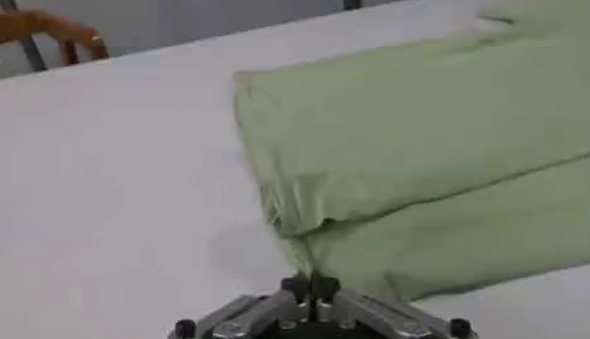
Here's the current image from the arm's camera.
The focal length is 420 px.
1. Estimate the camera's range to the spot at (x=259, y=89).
Around 43.6 centimetres.
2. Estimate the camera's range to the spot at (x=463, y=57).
Around 43.9 centimetres.
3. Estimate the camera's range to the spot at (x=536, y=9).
Around 52.5 centimetres.
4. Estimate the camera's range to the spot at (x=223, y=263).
Around 25.9 centimetres.
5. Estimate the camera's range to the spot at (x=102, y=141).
Around 40.3 centimetres.
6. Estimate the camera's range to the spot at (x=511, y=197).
Around 27.6 centimetres.
